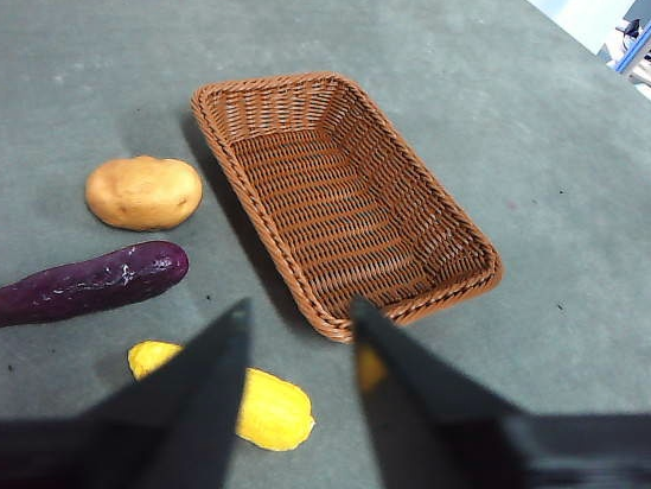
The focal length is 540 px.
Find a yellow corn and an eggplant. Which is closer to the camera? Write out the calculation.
Yellow corn: at (275, 420), depth ≈ 34.9 cm
Eggplant: at (133, 274), depth ≈ 40.1 cm
Depths: 34.9 < 40.1
Closer: yellow corn
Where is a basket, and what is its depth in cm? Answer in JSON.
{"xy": [352, 216], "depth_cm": 53.7}
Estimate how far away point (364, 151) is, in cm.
57.8
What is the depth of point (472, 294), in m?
0.439
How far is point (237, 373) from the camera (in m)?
0.127
